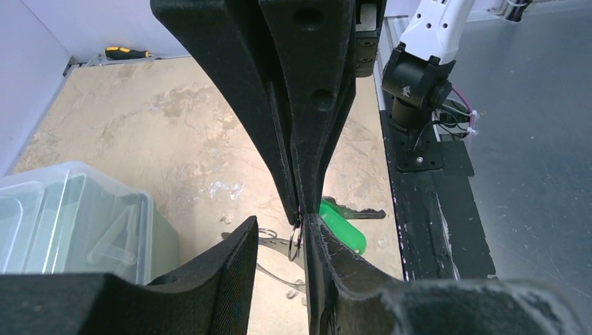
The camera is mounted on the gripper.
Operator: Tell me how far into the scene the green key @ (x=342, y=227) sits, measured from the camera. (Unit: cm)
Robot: 17.2 cm.
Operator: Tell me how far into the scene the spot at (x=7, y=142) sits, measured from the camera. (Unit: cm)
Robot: 60.2 cm.
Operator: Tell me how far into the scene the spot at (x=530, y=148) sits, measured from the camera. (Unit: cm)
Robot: 46.0 cm.
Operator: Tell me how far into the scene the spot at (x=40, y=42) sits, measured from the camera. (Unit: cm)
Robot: 68.4 cm.
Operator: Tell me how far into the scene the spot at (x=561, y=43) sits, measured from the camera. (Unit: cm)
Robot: 56.4 cm.
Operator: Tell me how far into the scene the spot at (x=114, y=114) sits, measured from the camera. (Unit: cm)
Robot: 62.2 cm.
